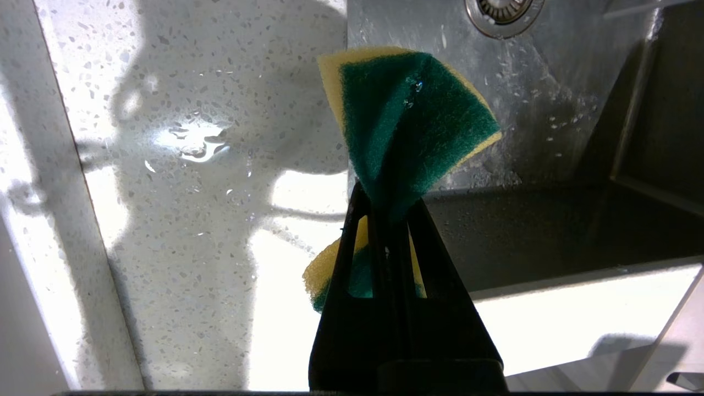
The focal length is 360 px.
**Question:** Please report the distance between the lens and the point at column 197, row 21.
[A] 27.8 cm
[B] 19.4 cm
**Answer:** B

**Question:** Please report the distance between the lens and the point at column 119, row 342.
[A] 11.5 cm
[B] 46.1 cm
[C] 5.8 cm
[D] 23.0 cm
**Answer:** D

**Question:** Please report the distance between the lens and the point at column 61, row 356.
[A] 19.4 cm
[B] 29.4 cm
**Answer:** A

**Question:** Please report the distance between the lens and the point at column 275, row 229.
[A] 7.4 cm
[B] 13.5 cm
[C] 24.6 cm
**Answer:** C

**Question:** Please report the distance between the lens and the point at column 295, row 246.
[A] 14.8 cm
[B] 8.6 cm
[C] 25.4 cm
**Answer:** C

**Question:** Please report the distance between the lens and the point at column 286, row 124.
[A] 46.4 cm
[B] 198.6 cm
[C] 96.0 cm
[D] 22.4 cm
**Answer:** D

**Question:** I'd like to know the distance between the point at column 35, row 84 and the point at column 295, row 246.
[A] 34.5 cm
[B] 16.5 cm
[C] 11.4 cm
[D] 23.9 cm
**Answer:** B

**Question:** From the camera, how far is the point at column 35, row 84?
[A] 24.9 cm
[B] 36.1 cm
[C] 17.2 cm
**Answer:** C

